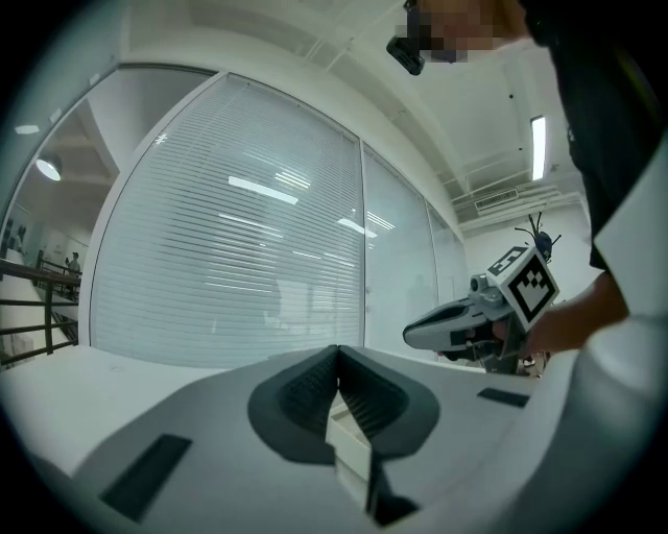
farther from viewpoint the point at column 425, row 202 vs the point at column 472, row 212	the point at column 472, row 212
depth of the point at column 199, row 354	36.4 cm
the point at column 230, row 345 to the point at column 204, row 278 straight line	23.2 cm
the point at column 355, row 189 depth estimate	90.9 cm
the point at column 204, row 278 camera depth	41.6 cm
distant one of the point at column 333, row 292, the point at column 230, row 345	the point at column 333, row 292
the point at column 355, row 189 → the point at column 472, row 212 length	321.8 cm
